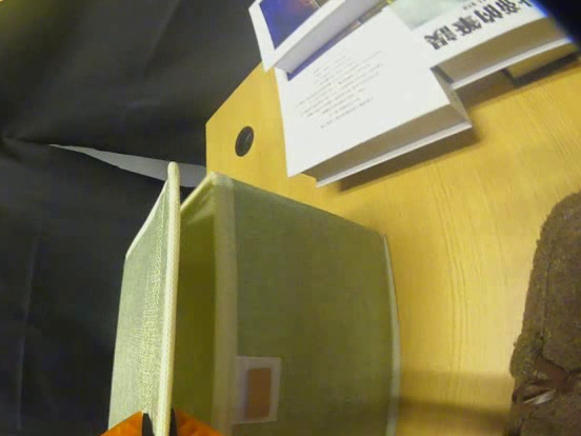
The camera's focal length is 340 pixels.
Measured from the camera, the box at (302, 324) is 19 cm away.
Measured from the camera, point (357, 390) is 20 cm away.
Measured from the camera, point (296, 132) is 31 cm away.
Measured from the camera, point (3, 424) is 44 cm away.
Measured from the camera, point (359, 174) is 34 cm away.
